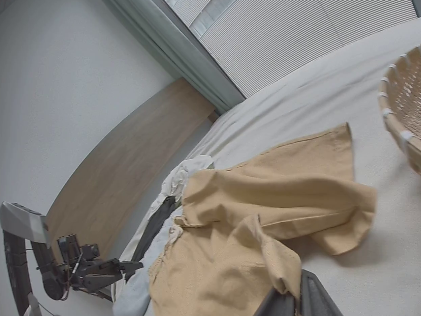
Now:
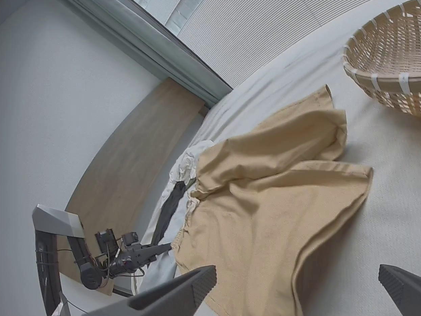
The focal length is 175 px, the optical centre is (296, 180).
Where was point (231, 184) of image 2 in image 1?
[214, 228]
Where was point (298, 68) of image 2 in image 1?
[315, 90]
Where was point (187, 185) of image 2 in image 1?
[176, 203]
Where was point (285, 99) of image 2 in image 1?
[294, 128]
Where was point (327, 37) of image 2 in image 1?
[351, 58]
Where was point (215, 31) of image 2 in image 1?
[235, 36]
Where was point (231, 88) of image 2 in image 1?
[244, 98]
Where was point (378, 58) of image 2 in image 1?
[420, 99]
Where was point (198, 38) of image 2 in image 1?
[217, 42]
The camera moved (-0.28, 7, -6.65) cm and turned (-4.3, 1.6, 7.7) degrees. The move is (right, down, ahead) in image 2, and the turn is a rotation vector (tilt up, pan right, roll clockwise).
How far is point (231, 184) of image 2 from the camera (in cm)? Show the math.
In image 1: (214, 228)
Lens distortion: too large to triangulate
Depth ~ 32.7 cm
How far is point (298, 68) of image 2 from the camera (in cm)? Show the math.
In image 1: (315, 90)
Lens distortion: too large to triangulate
Depth ~ 51.4 cm
